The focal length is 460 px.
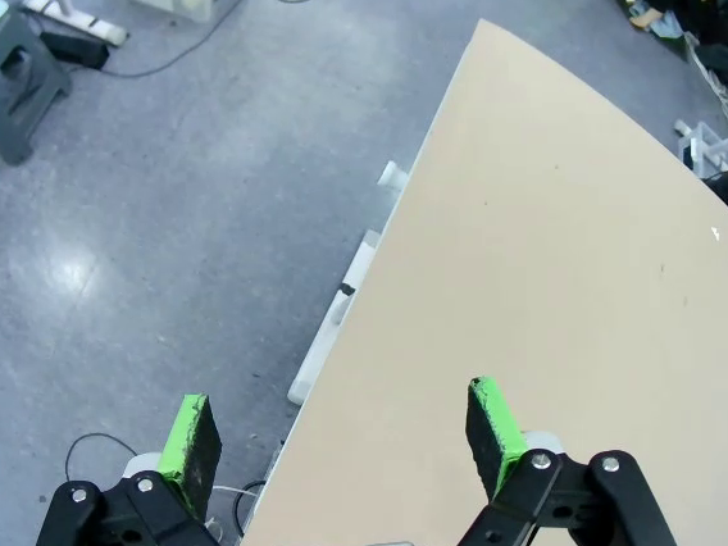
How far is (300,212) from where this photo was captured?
4.545 ft

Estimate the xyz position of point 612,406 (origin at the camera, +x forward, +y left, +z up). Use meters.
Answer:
(0.434, -0.265, -0.142)

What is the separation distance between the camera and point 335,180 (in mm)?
1427

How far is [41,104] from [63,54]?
0.219 meters

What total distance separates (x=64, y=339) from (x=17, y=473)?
1.561ft

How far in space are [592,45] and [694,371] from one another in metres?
1.955

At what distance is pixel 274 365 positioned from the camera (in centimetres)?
128.6

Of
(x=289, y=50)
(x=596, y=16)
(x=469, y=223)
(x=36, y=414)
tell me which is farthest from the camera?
(x=596, y=16)

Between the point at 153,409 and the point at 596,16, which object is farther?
the point at 596,16

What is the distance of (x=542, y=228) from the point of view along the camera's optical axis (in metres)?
0.454

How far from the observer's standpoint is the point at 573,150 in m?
0.486

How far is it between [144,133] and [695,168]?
225.1 centimetres

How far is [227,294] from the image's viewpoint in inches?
51.09

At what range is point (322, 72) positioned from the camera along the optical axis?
1.494m

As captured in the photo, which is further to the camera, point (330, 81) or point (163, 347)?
point (330, 81)

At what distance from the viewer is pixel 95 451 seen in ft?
3.707

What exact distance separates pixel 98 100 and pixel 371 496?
1.525 meters

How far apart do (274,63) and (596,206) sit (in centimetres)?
130.7

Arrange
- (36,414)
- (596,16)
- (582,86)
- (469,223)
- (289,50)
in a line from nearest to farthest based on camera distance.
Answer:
(469,223) → (582,86) → (36,414) → (289,50) → (596,16)

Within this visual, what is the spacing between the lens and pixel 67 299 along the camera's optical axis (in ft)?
3.925

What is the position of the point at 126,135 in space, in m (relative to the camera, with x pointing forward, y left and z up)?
(1.320, 0.763, 0.446)

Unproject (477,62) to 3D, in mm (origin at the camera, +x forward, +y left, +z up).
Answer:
(479, -129, 238)
